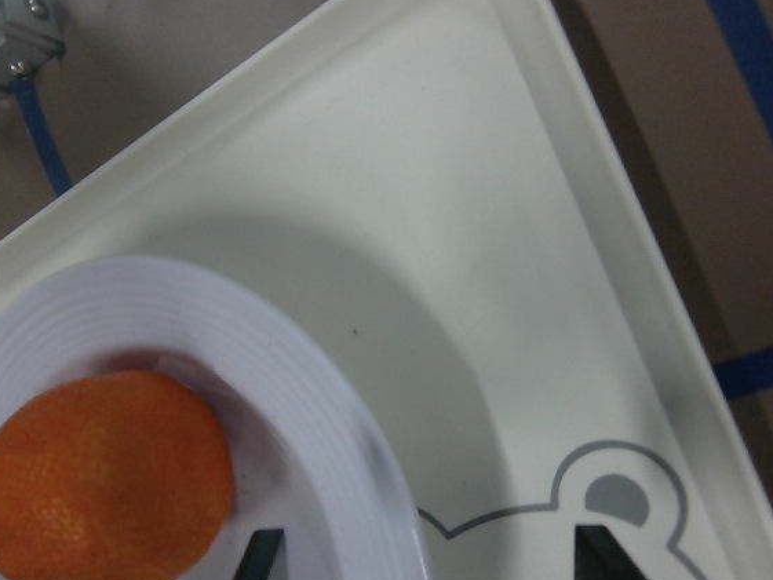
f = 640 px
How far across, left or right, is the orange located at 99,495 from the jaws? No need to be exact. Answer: left: 9 cm
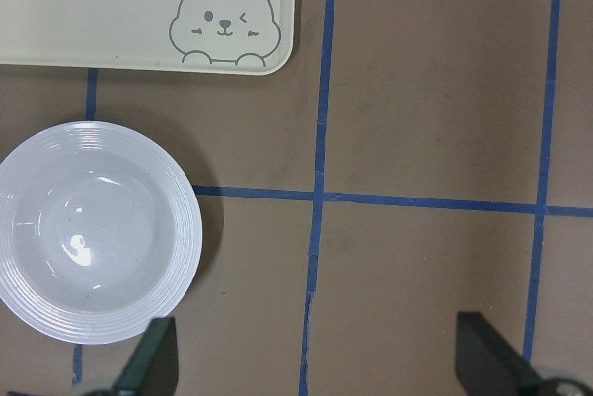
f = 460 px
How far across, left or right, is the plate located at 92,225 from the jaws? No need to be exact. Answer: left: 21 cm
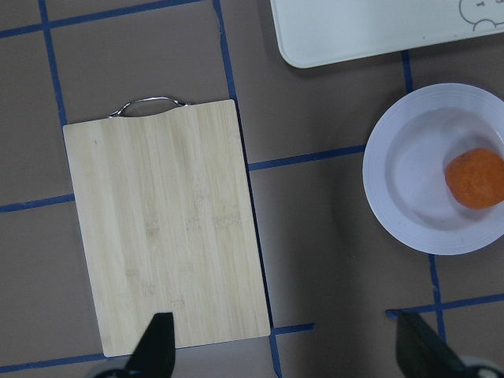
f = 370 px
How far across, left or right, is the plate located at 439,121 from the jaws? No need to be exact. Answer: right: 23 cm
